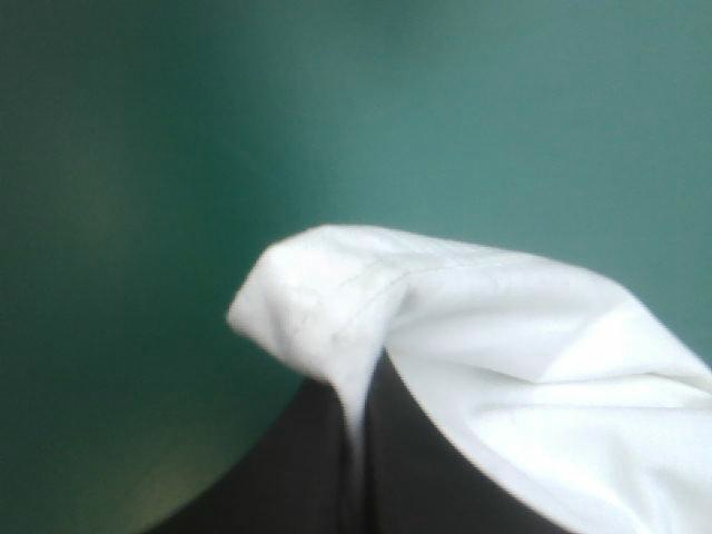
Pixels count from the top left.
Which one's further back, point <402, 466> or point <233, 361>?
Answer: point <233, 361>
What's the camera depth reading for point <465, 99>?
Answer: 29.2 cm
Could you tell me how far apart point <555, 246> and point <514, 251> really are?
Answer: 2.0 cm
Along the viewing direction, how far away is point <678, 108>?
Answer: 28.2 cm
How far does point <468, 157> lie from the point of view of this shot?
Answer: 28.4 cm
